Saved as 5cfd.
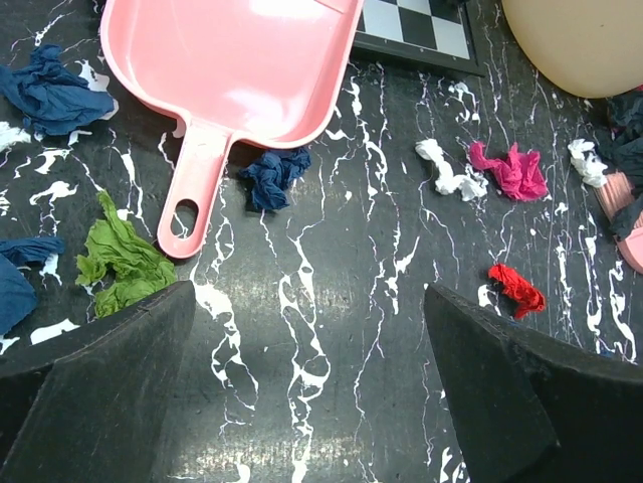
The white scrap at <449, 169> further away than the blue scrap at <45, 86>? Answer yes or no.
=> Yes.
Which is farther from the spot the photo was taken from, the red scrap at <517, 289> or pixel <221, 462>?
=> The red scrap at <517, 289>.
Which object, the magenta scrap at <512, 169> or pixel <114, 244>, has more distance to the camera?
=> The magenta scrap at <512, 169>.
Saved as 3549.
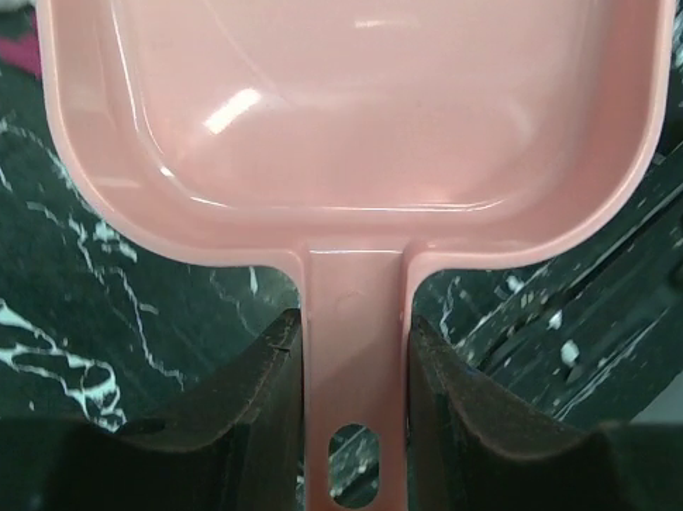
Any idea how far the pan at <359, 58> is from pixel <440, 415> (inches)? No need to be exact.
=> Around 4 inches.
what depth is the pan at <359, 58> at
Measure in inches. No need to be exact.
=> Around 6 inches.
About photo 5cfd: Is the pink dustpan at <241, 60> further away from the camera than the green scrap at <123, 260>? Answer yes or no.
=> Yes.
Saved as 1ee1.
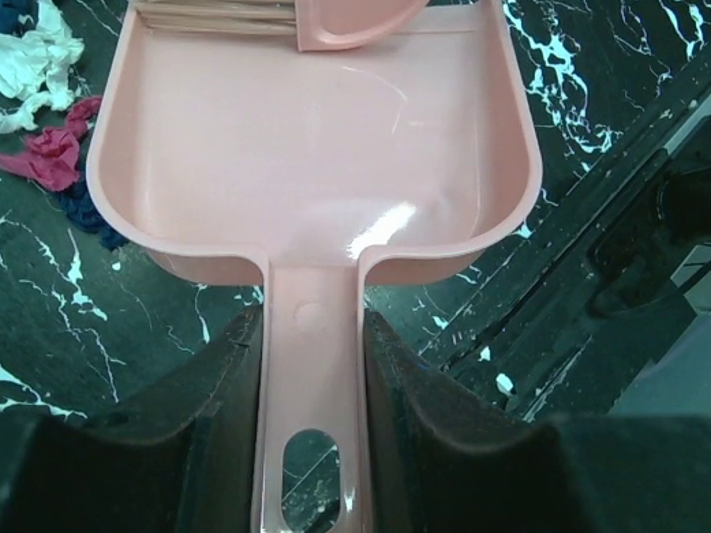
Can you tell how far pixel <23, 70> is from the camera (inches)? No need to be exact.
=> Around 13 inches.
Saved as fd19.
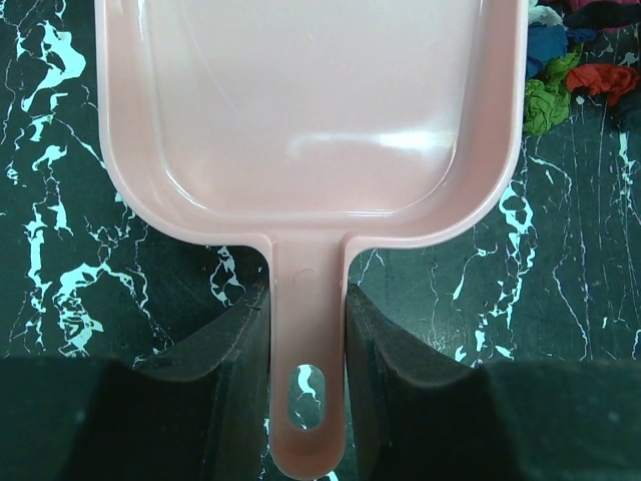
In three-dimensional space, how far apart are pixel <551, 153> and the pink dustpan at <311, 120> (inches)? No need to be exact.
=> Around 8 inches.
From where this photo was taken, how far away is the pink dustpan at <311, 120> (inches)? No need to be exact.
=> Around 6 inches.
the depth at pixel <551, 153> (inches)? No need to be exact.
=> Around 11 inches.
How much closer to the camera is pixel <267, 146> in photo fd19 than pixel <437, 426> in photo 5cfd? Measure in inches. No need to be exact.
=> 4 inches.
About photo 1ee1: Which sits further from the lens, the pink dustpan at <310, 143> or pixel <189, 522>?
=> The pink dustpan at <310, 143>.
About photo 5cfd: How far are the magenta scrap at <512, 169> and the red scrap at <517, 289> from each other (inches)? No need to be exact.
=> Around 4 inches.
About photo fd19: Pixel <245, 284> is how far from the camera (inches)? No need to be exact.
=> Around 10 inches.
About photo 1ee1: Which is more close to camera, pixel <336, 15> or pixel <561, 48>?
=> Pixel <336, 15>.
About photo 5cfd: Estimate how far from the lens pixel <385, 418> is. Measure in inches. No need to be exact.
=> Around 10 inches.
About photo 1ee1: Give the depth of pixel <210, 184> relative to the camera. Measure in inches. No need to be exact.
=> Around 7 inches.
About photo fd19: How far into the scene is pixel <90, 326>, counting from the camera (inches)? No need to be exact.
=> Around 9 inches.
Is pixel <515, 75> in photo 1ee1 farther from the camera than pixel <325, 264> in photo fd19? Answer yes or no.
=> Yes.
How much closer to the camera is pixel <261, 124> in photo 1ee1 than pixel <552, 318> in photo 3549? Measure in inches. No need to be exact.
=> 8 inches.
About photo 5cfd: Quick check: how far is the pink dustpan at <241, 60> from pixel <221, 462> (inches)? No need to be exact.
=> Around 9 inches.
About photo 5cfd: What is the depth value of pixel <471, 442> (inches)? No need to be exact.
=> Around 4 inches.
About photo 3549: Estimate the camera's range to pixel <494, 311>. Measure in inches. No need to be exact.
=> Around 15 inches.
